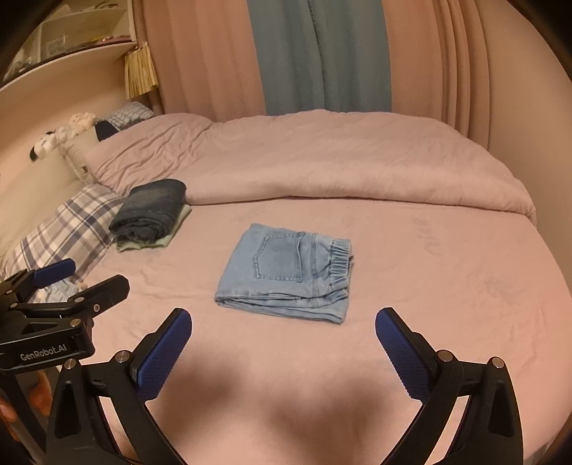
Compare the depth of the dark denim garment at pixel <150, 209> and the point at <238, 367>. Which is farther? the dark denim garment at pixel <150, 209>
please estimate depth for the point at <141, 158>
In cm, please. 82.9 centimetres
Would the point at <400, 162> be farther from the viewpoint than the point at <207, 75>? no
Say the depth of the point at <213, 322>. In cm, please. 37.6 centimetres
